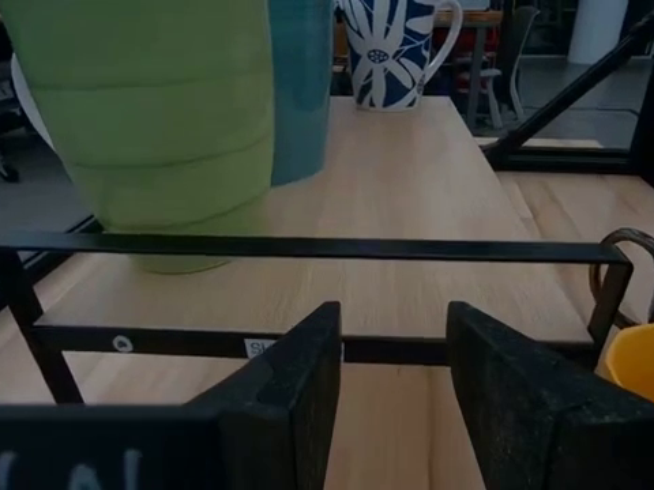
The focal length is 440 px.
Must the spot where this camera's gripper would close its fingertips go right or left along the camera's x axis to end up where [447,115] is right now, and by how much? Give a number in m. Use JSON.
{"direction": "right", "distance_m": 0.096}

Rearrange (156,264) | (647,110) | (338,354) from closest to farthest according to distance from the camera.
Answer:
(338,354), (156,264), (647,110)

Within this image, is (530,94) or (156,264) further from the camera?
(530,94)

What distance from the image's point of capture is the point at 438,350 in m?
0.14

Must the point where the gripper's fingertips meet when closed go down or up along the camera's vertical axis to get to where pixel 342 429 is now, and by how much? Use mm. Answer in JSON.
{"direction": "down", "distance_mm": 99}

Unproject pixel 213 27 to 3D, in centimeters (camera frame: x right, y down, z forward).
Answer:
(-3.5, -6.7, 13.9)

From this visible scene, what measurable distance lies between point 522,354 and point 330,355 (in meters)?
0.04

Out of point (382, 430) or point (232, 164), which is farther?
point (382, 430)

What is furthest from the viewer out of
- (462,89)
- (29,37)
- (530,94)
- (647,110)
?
(530,94)

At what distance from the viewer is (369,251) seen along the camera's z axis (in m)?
0.13

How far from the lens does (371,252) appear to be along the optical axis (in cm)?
13.3

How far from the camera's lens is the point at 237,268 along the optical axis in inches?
7.31

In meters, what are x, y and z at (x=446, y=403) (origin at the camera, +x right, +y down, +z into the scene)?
(0.082, 0.109, 0.297)

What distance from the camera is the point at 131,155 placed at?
14.7 cm

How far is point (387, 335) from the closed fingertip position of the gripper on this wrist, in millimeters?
38

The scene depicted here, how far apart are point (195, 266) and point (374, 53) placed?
31.4 cm

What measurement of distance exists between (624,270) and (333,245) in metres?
0.09

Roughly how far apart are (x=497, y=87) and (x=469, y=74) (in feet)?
1.05

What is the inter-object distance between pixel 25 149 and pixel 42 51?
173.89 inches

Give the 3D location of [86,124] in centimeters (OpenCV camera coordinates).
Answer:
(-7.3, -3.7, 14.0)

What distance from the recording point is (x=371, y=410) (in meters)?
0.30

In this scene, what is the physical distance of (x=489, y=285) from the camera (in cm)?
16.6

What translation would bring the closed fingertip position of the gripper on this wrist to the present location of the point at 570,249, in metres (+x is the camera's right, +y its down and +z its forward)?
(0.054, -0.019, 0.019)

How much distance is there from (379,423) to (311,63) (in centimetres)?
22.7

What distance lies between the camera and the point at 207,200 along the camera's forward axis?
16.6 centimetres

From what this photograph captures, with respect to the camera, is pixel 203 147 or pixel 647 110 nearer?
pixel 203 147

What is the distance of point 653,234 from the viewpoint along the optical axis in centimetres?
48.5
